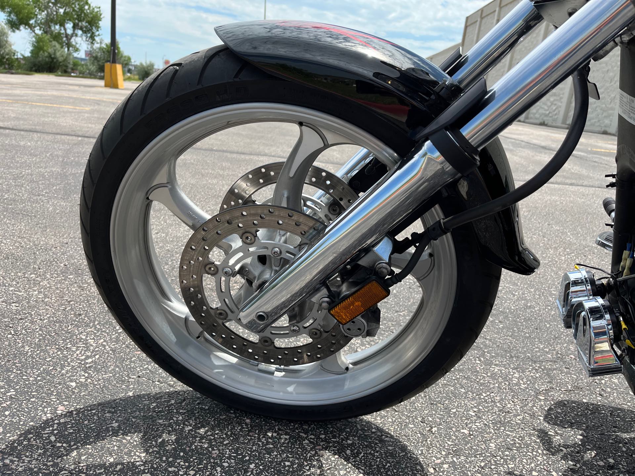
Tell me the distance between the chrome foot peg at pixel (595, 337) and the chrome fork tube at pixel (351, 235).
Answer: ~45 cm
How long would a straight line from the motorcycle front wheel at pixel (163, 306) to the black rubber tire at pixel (251, 87) be?
Answer: ~45 cm
Depth of the brake line hose from the viewer?
Answer: ~120 cm
i need the depth for the brake rotor at pixel (222, 276)
Answer: ~140 cm
Which one is closer to the lens, the motorcycle front wheel at pixel (163, 306) or the black rubber tire at pixel (251, 87), in this image?
Answer: The black rubber tire
From the camera, how far is the chrome foot peg at pixel (595, 337)?
Answer: ~134 cm
